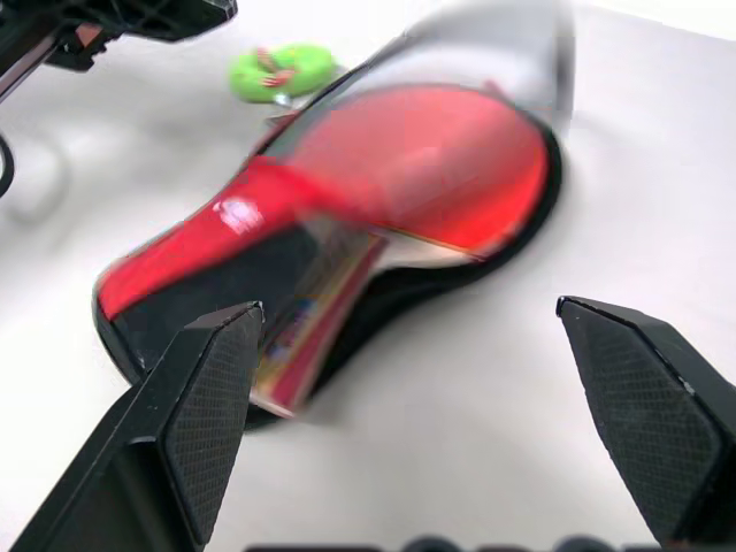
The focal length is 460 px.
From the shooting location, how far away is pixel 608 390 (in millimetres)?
84

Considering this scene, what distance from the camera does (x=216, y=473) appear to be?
0.07 meters

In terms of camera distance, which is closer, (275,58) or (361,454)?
(361,454)

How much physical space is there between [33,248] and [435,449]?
0.25 meters

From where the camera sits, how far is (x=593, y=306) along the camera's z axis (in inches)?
3.62

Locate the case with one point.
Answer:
[220, 247]

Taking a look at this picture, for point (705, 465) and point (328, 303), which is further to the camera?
point (328, 303)

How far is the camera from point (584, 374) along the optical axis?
0.09 m

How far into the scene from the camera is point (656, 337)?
74mm

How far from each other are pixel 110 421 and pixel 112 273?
0.15 m

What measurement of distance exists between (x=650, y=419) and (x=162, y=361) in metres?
0.08

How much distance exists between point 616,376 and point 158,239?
0.592 feet

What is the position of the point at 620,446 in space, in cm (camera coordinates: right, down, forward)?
(4.6, 3.0, 7.9)

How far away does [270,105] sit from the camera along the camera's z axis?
0.33m

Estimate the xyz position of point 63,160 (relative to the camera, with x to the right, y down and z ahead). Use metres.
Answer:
(-0.197, -0.076, 0.296)

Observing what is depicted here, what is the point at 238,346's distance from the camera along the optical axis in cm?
8.8

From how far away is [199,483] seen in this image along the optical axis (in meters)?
0.07

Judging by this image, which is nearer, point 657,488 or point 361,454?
point 657,488
